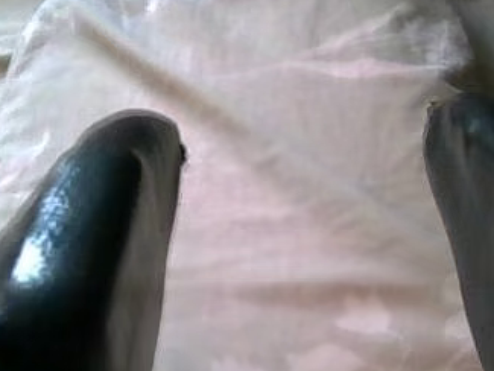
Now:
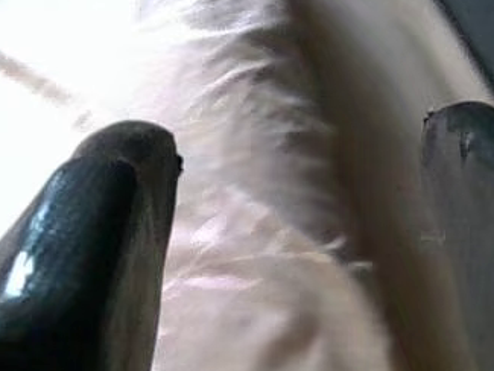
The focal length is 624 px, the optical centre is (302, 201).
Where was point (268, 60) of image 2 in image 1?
hidden
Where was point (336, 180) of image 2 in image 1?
out of view
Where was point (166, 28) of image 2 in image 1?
[347, 58]
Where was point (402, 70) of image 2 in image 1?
out of view
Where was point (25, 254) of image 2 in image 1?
on the gripper
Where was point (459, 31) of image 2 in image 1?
out of view
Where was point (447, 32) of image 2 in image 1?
out of view
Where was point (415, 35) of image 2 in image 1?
out of view
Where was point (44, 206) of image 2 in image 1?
on the gripper
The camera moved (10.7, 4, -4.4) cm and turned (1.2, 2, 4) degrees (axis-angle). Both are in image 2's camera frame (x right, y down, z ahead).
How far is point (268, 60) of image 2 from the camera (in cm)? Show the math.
Match in image 1: hidden, so can't triangulate
Estimated depth: about 42.0 cm
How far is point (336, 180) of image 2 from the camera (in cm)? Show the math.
Match in image 1: out of view, so can't triangulate
Estimated depth: about 38.7 cm
